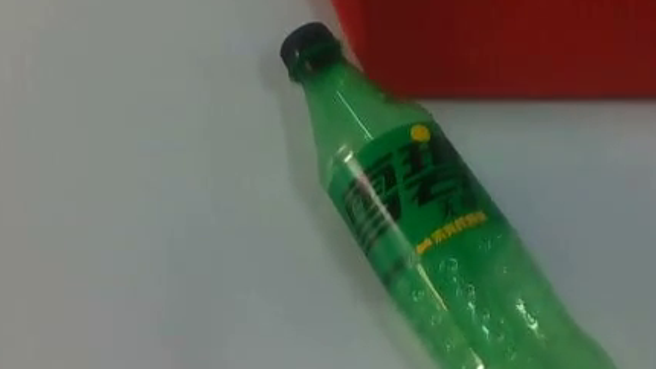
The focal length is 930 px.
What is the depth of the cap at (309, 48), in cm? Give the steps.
Physical size ≈ 2.7 cm
Opposite edges: (284, 61), (333, 36)
Apparent size = sqrt((333 - 284)^2 + (61 - 36)^2) = 55 px
Distance from the camera = focal length * physical size / apparent size = 930 * 2.7 / 55 = 45.7 cm
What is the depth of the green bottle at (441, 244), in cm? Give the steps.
Physical size ≈ 6.0 cm
Opposite edges: (383, 283), (497, 207)
Apparent size = sqrt((497 - 383)^2 + (283 - 207)^2) = 137 px
Distance from the camera = focal length * physical size / apparent size = 930 * 6.0 / 137 = 40.7 cm
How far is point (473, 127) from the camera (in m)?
0.49
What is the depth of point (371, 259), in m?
0.42
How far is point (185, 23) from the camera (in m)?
0.52
